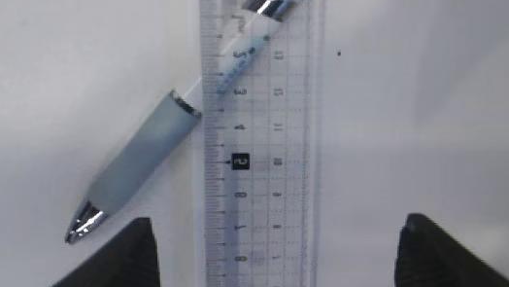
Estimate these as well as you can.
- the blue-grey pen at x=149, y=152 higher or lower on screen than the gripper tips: Higher.
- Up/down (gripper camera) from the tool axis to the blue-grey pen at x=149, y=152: Up.
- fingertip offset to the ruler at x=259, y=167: Left: 0.2 inches; up: 0.2 inches; forward: 0.9 inches.
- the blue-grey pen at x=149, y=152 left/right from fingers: Left: 1.4 inches.
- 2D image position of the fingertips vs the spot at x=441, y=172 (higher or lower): Lower.
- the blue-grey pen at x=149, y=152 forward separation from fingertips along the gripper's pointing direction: 0.9 inches.
